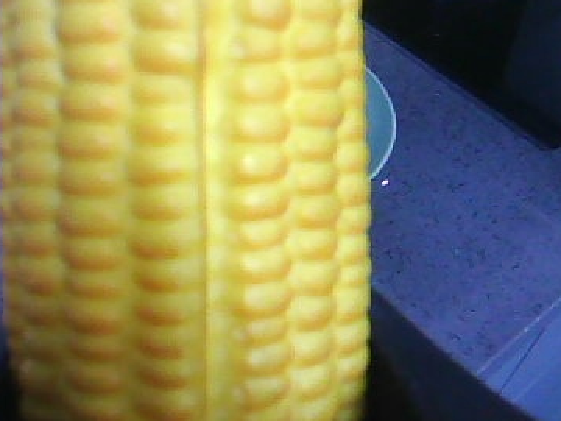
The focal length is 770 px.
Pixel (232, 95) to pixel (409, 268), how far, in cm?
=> About 47 cm.
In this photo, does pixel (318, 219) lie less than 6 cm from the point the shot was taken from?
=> No.
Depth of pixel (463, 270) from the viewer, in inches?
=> About 22 in.
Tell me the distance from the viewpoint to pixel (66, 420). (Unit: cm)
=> About 9 cm.
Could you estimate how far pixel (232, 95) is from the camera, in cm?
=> About 8 cm.
